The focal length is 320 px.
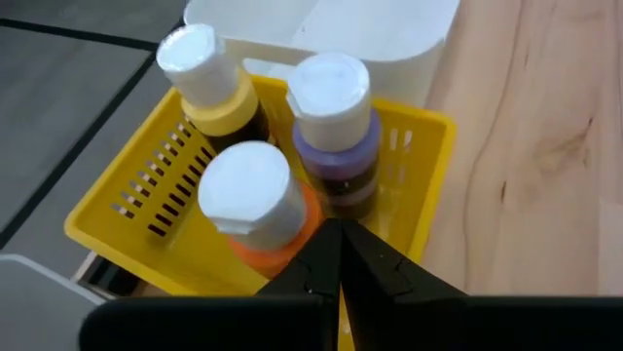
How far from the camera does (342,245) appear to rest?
86 millimetres

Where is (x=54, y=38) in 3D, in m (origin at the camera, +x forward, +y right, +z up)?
(2.062, -1.716, 0.925)

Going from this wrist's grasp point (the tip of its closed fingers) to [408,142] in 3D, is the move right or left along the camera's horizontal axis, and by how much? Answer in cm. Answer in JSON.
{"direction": "right", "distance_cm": 3.8}

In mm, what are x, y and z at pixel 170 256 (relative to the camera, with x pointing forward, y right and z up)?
(183, -83, -46)

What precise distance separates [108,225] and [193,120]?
7.4cm

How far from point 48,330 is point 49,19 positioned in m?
2.969

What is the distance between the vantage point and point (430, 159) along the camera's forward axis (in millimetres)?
148

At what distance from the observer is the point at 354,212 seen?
152mm

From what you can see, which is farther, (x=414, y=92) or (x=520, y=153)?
(x=520, y=153)

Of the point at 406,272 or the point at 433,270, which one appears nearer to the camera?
the point at 406,272

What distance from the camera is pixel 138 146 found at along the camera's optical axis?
16.8 cm

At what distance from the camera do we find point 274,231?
0.086m

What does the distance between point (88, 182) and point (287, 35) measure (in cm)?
150.5

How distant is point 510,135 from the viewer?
19.0cm

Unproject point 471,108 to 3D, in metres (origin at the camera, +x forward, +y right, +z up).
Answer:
(0.204, 0.103, 0.045)

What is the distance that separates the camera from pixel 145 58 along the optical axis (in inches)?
69.55

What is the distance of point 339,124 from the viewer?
0.097 m

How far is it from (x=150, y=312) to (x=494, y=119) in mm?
217

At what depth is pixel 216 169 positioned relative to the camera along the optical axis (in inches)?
3.40

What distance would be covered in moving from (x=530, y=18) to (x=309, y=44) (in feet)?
0.553

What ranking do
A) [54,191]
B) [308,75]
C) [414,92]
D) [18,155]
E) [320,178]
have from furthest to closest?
1. [18,155]
2. [54,191]
3. [414,92]
4. [320,178]
5. [308,75]

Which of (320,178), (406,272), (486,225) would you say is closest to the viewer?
(406,272)

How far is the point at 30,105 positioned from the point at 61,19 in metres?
0.830

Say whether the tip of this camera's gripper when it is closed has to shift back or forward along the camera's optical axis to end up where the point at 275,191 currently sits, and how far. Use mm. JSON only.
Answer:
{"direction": "back", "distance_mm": 28}

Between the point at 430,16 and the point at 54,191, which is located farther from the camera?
the point at 54,191

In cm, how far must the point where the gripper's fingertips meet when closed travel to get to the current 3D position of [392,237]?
7.0

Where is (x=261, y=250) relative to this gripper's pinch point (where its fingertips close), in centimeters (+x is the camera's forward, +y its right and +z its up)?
(-1.6, -2.6, -0.2)
